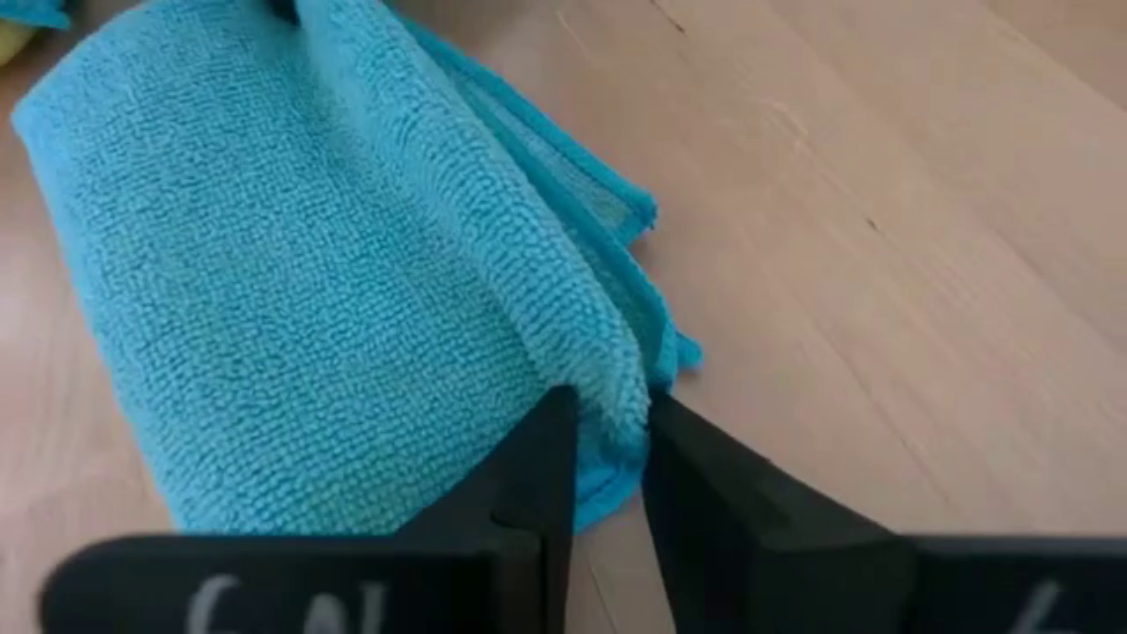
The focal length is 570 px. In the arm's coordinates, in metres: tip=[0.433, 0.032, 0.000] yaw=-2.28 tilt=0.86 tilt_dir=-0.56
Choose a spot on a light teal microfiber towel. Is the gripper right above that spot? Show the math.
Light teal microfiber towel: pixel (346, 231)
Spot straight below the gripper: (615, 414)
Gap right in the picture ≈ -0.054 m
Gap up in the picture ≈ 0.039 m
Picture right, in the arm's axes = (cos(yaw), sin(yaw)) = (cos(-2.28), sin(-2.28)) = (-0.651, -0.759)
Picture up, in the arm's axes = (-sin(yaw), cos(yaw)) = (0.759, -0.651)
Move = gap right × picture right + gap up × picture up = -0.054 × (-0.651, -0.759) + 0.039 × (0.759, -0.651) = (0.065, 0.016) m
Goal = tip + move = (0.433, 0.032) + (0.065, 0.016) = (0.498, 0.048) m
Length of the move = √(0.065² + 0.016²) = 0.067 m
Lined up (within 0.02 m)? 0.067 ≥ 0.02, so no
